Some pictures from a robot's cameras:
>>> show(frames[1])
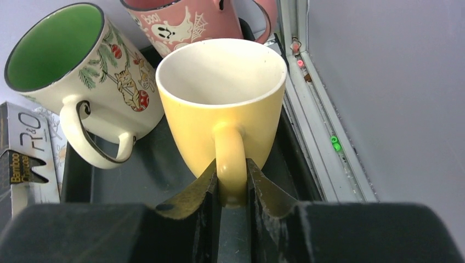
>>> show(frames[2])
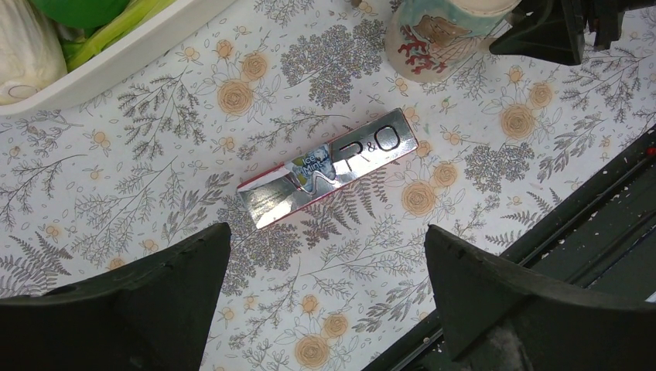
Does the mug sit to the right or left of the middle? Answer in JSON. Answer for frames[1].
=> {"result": "left"}
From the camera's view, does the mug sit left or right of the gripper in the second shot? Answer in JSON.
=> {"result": "right"}
